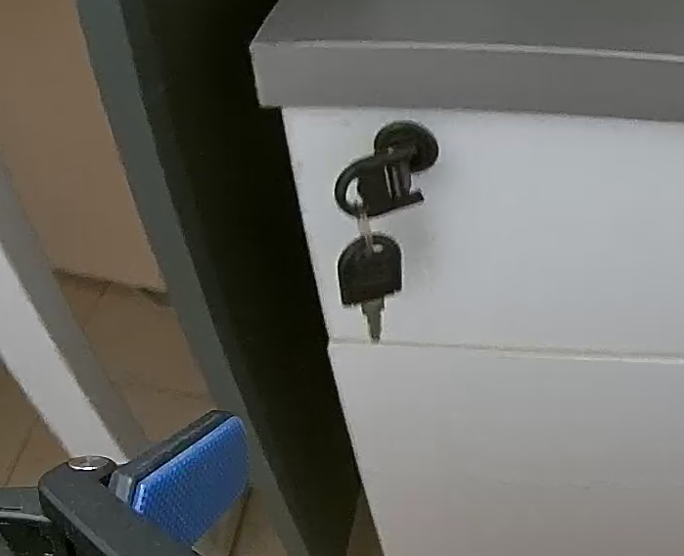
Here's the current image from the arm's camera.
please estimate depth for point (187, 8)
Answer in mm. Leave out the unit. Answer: 284
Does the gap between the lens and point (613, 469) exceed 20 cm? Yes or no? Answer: yes
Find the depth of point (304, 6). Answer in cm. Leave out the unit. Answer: 25.0
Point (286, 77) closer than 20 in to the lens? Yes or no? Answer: yes
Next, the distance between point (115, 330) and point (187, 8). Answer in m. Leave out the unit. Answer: 0.754
